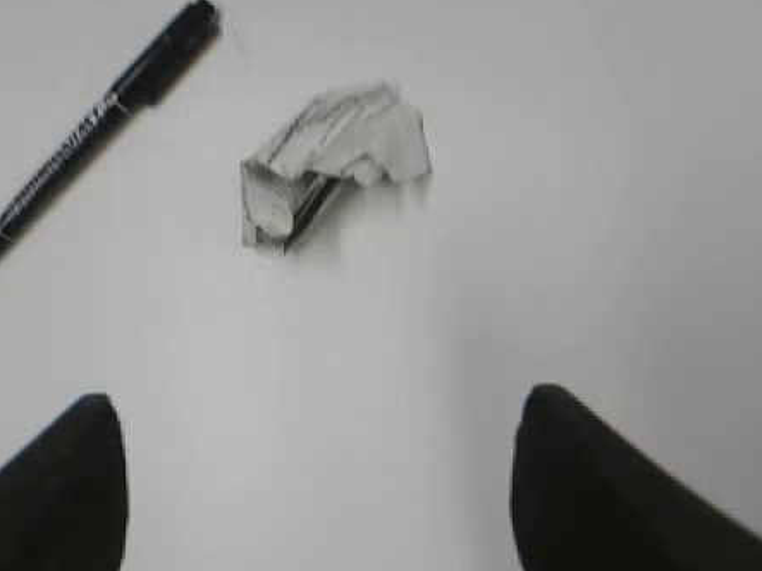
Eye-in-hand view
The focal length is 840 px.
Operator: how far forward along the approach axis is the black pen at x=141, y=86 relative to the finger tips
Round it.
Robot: 8 in ahead.
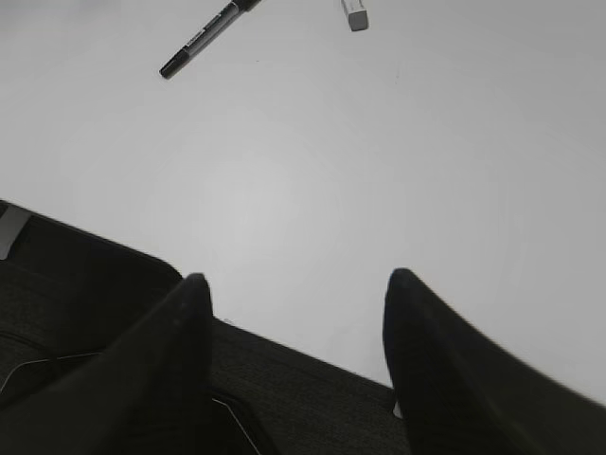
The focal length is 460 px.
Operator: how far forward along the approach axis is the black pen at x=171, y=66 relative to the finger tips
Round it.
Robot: 12 in ahead.
